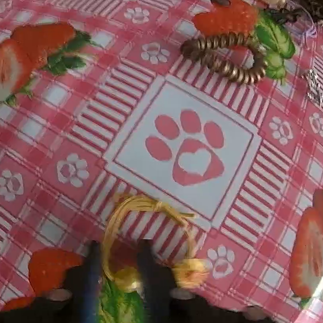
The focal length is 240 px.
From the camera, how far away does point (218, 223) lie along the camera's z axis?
13.1cm

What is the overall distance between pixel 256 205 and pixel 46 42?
0.589 feet

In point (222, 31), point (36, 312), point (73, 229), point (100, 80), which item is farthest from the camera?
point (222, 31)

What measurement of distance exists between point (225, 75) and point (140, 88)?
5.3 cm

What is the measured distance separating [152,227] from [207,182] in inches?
1.56

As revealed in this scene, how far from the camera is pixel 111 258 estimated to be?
0.398 ft

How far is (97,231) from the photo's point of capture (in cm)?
12.4

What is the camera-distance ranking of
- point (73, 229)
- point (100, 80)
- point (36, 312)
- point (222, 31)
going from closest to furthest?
point (36, 312) → point (73, 229) → point (100, 80) → point (222, 31)

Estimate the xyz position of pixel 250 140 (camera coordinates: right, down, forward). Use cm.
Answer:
(5.6, -1.4, 14.5)

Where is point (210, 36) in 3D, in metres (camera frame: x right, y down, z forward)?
(0.036, -0.084, 0.148)

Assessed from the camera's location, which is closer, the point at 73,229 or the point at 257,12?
the point at 73,229

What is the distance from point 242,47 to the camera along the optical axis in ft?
0.53

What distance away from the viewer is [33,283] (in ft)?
0.37

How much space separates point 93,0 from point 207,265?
8.24 inches

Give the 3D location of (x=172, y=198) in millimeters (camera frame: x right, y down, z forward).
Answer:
(6, 20, 132)

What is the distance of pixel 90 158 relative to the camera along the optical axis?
0.13 meters

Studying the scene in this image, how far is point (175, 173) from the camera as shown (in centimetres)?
13.5

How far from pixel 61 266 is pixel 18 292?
35mm

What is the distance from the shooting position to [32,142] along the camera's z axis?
0.430 feet

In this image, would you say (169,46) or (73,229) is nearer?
(73,229)

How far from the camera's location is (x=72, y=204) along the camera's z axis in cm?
12.6

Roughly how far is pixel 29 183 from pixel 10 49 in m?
0.11
